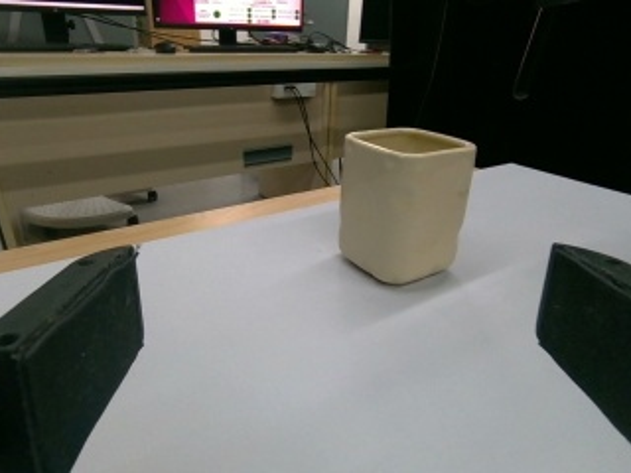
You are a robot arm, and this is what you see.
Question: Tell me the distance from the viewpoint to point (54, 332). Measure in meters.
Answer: Approximately 0.06 m

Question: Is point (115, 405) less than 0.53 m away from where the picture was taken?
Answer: Yes

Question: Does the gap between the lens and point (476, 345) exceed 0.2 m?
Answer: Yes

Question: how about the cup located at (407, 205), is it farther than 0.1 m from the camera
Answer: Yes

